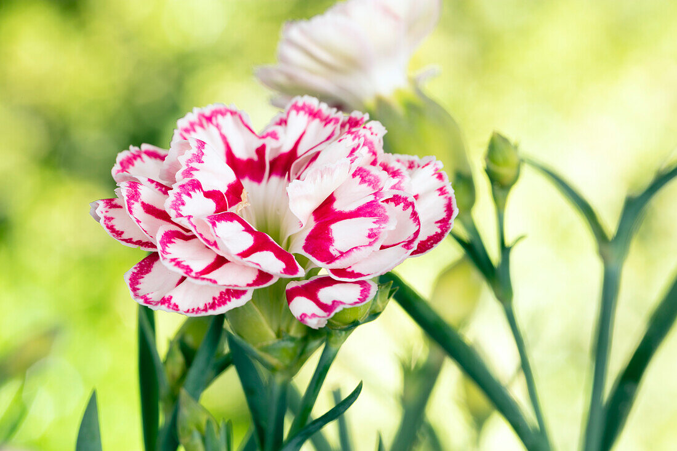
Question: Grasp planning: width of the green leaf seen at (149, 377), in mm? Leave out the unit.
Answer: 4

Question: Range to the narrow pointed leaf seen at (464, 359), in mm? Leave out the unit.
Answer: 146

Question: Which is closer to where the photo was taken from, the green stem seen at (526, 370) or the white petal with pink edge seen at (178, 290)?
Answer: white petal with pink edge

